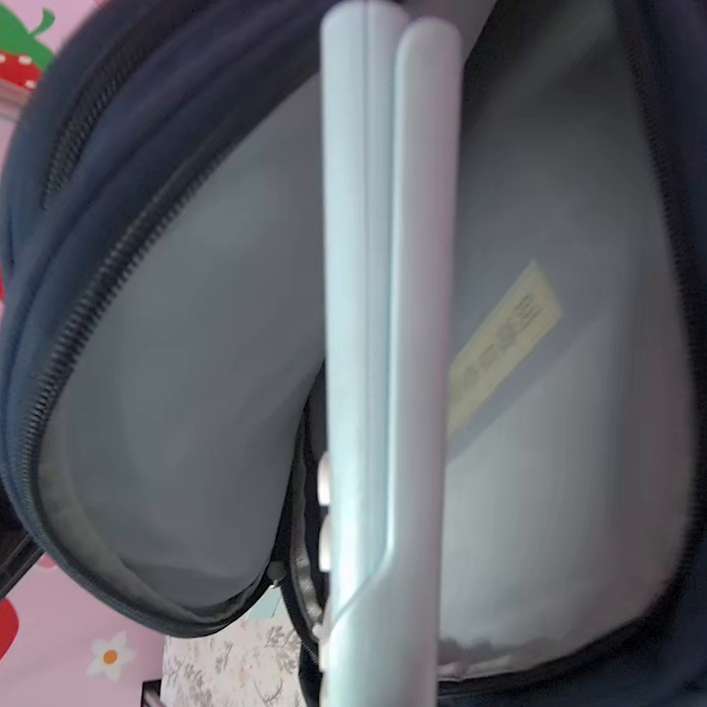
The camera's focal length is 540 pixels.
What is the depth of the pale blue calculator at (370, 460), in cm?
7.1
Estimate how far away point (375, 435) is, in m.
0.07
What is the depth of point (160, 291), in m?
0.11
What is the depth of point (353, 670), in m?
0.07
